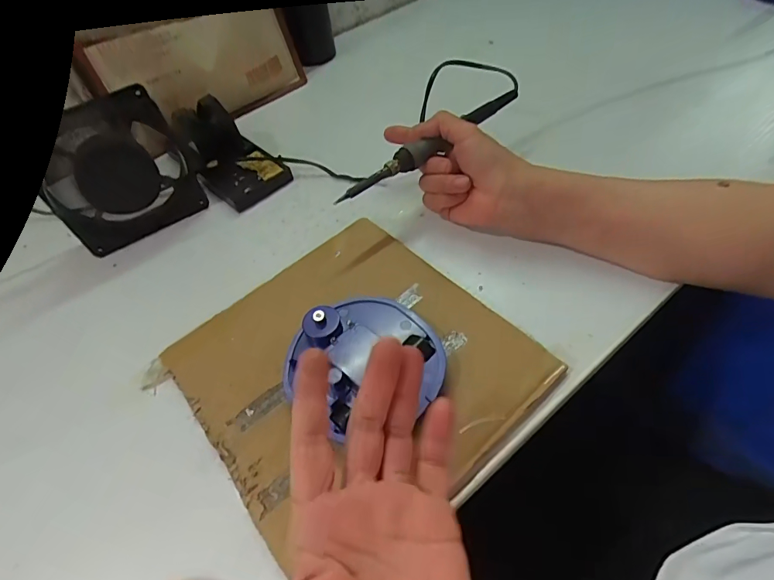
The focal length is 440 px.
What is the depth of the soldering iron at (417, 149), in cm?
39.4
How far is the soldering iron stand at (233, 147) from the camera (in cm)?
45.6
